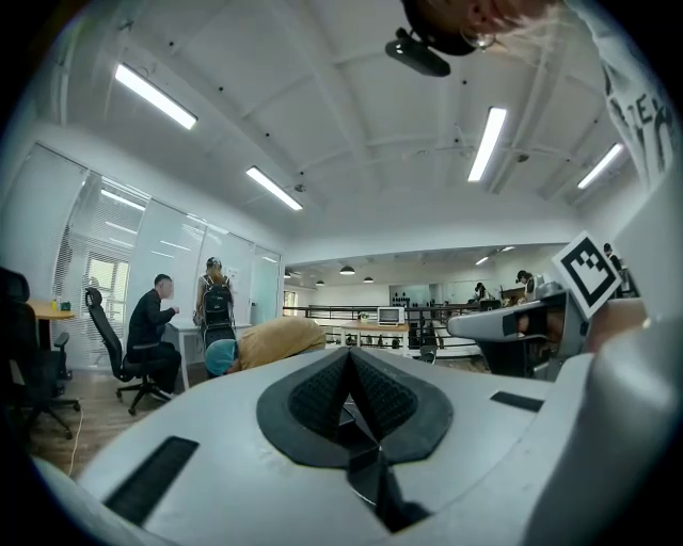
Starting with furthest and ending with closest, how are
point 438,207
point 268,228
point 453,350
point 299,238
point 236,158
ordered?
point 299,238
point 268,228
point 438,207
point 453,350
point 236,158

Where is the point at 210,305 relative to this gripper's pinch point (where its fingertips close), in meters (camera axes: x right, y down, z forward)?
(-1.389, 0.299, 1.238)

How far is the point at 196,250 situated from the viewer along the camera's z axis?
2.129m

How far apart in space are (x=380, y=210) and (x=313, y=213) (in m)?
1.807

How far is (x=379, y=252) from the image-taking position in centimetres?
339.9

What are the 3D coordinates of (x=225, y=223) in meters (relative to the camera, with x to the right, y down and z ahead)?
(-2.315, -0.925, 2.622)

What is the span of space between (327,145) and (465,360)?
456.7 cm

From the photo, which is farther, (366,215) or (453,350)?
(366,215)

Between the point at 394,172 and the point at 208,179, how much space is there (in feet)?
11.920

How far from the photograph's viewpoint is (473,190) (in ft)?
9.325

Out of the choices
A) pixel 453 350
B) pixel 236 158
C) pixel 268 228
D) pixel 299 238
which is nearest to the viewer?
pixel 236 158

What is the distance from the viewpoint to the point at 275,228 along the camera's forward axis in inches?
152.18

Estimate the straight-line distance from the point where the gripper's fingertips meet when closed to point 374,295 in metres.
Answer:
5.170

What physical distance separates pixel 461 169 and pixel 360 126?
2.189 m

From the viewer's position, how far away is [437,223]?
3.065 metres

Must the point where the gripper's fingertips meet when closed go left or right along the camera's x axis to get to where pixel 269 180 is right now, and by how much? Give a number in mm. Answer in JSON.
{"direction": "left", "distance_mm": 1146}

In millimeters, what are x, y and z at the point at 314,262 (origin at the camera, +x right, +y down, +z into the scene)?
(-796, -212, 4028)

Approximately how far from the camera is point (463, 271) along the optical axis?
457.6 cm

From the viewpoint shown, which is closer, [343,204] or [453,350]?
[453,350]

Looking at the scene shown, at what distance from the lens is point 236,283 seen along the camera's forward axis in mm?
2849

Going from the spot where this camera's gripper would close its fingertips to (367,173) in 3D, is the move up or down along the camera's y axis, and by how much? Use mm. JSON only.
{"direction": "up", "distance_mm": 2065}

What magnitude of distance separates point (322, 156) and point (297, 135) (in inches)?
24.39

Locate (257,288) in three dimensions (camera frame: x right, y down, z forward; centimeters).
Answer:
(-208.1, 41.0, 352.2)

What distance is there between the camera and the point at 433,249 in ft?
9.899

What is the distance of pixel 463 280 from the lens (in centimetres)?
453.0

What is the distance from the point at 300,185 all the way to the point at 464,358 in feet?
13.498

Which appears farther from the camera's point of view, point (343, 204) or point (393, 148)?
point (343, 204)
